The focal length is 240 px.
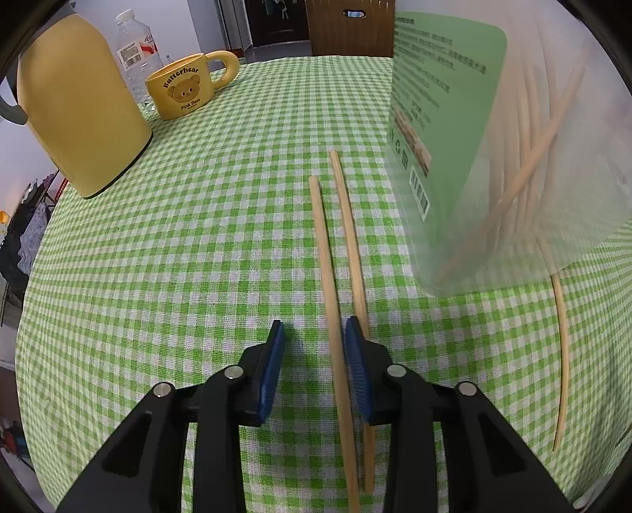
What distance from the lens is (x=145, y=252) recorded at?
162 millimetres

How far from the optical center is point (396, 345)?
0.409ft

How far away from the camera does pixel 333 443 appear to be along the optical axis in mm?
103

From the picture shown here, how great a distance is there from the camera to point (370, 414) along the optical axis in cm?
6.3

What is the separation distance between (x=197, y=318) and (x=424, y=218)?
0.144 meters

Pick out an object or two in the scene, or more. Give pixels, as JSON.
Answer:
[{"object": "yellow jug", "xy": [79, 107]}]

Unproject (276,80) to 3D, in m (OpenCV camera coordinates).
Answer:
(-0.057, -0.282, 0.285)

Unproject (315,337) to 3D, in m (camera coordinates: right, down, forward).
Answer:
(0.001, 0.039, 0.130)

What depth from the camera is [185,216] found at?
0.573ft

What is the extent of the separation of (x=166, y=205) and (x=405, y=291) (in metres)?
0.204

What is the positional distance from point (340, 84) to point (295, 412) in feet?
1.205

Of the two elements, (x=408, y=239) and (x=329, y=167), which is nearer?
(x=408, y=239)

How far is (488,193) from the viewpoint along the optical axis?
0.062 metres

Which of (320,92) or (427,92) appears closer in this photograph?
(427,92)

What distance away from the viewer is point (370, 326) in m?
0.131

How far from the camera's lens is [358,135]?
0.674 feet

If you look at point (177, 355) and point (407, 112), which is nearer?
point (407, 112)

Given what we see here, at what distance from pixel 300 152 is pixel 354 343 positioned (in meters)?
0.167
